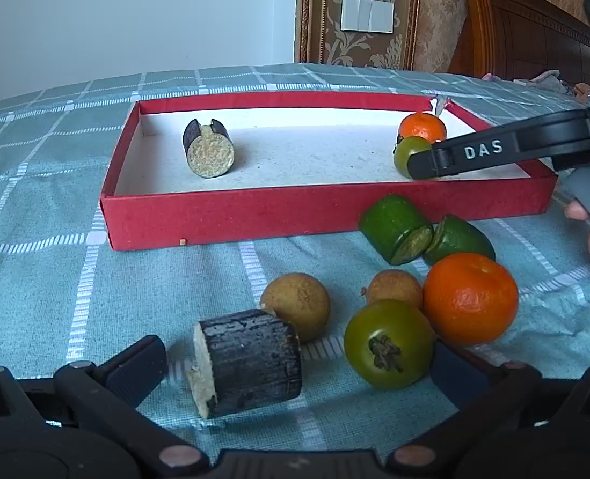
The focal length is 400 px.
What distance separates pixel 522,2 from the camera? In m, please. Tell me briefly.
That's 1.183 meters.

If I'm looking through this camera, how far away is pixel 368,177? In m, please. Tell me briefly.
Its depth is about 0.299 meters.

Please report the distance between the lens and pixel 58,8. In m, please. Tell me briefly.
About 0.607 meters.

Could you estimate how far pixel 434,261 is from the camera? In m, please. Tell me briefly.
The camera is 0.208 meters from pixel 434,261.

